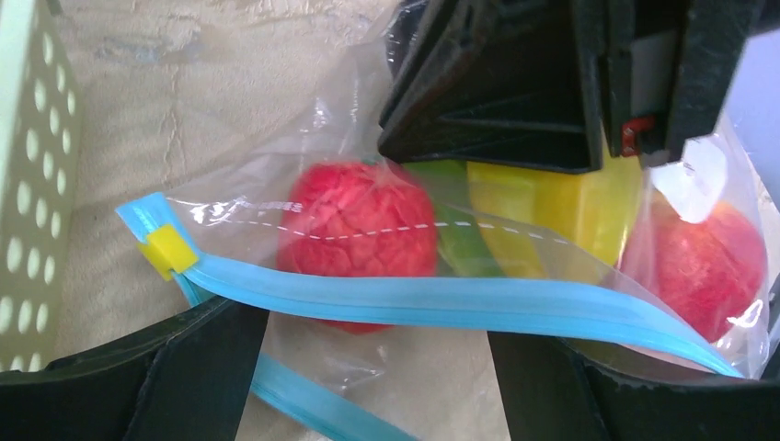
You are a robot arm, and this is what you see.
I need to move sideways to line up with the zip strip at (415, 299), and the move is 0.012 m right.
